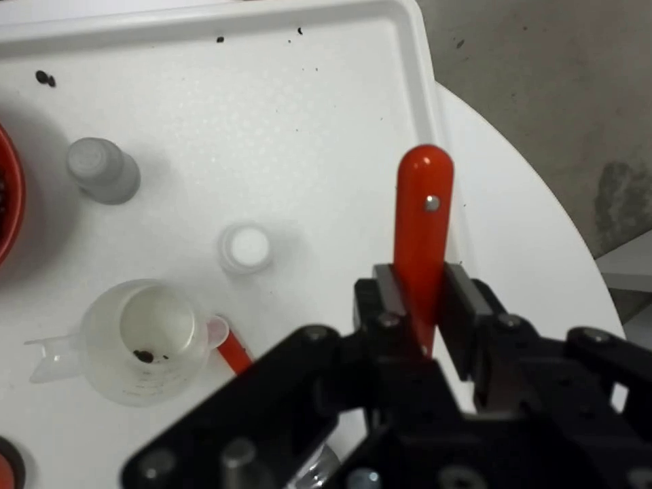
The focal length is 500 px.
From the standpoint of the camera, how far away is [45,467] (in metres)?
0.385

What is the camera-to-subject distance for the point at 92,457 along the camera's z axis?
392 mm

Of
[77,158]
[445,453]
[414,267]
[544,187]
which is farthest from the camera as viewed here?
[544,187]

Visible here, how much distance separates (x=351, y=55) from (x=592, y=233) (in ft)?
4.003

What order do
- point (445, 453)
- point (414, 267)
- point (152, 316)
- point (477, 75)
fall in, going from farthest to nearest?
point (477, 75) > point (152, 316) > point (414, 267) > point (445, 453)

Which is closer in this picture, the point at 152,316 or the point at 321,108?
the point at 152,316

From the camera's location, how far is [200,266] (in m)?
0.412

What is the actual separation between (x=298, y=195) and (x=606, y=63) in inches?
53.49

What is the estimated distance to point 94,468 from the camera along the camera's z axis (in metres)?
0.393

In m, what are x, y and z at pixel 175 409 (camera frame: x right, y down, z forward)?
(-0.123, 0.135, 0.406)

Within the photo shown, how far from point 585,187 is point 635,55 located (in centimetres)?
41.5

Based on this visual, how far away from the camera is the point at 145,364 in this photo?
38.0 centimetres

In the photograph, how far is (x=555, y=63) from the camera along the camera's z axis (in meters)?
1.376

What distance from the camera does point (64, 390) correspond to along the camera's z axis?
1.273ft

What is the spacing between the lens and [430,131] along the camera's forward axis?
17.44 inches

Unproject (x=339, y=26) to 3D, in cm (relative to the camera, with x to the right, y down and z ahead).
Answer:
(1.2, -19.3, 44.1)

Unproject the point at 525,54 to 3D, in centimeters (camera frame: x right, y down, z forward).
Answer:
(54.0, -51.5, 135.5)

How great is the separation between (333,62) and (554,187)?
1.127 metres

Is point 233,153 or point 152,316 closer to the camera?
point 152,316

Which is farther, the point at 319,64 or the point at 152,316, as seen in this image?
the point at 319,64

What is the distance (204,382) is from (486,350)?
1.075 ft

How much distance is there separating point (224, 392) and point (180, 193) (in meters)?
0.334

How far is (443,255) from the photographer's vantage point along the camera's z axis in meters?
0.163
